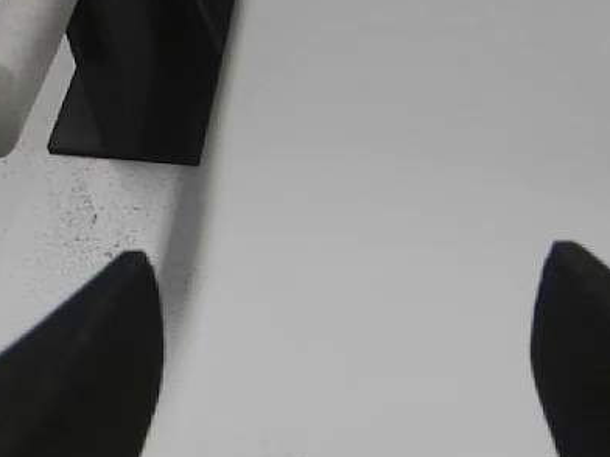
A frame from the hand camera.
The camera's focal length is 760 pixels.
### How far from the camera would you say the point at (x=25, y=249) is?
0.382 metres

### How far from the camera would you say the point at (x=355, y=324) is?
0.366 metres

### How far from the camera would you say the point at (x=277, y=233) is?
0.389 metres

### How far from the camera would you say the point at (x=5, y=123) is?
0.250 metres

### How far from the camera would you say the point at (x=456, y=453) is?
0.339 metres

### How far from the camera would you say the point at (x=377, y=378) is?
0.354 metres

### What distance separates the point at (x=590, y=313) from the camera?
0.100 metres

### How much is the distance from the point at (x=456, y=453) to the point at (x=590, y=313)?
0.256 metres

